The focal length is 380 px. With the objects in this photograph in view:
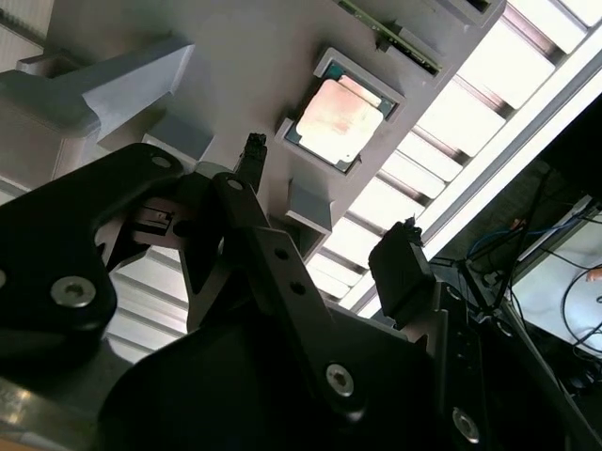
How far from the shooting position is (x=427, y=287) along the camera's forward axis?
0.402ft

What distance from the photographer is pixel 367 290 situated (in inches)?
13.07

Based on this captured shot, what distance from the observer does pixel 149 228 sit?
98mm

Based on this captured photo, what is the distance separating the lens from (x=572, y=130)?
1058 millimetres

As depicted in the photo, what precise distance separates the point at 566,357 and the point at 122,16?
1.911 m

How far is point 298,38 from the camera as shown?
0.709 ft

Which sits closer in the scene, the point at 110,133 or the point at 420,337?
the point at 420,337

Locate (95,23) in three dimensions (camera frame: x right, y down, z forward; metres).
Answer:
(-0.118, -0.117, 0.214)

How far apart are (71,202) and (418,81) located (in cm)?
20.8

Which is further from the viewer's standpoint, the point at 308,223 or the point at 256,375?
the point at 308,223

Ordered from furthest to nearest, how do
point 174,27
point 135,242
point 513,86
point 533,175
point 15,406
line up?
point 533,175
point 513,86
point 174,27
point 135,242
point 15,406

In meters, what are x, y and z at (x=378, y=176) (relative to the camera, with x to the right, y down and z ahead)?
(0.057, -0.035, 0.271)

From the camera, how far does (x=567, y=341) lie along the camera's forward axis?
4.628 feet

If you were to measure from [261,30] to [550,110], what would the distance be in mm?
193

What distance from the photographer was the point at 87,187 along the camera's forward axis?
0.083 meters

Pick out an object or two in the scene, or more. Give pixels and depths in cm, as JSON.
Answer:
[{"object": "cpu", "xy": [340, 116], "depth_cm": 22.6}]

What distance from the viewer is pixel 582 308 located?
1306mm

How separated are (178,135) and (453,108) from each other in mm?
176
